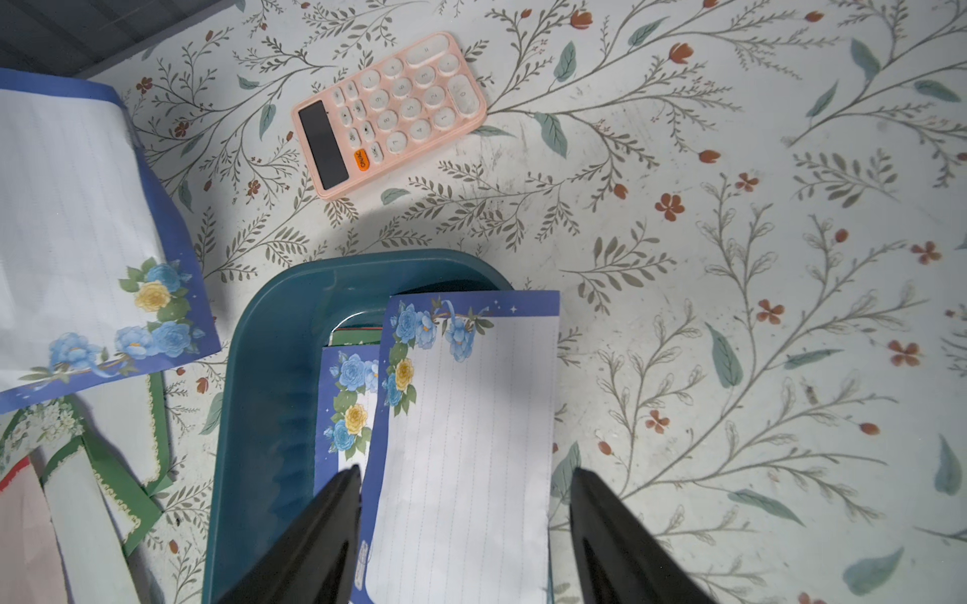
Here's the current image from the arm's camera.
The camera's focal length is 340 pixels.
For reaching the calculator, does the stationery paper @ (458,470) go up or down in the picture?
Up.

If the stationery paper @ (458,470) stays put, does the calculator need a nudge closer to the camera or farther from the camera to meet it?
Closer.

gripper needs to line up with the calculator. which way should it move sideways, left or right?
Left.

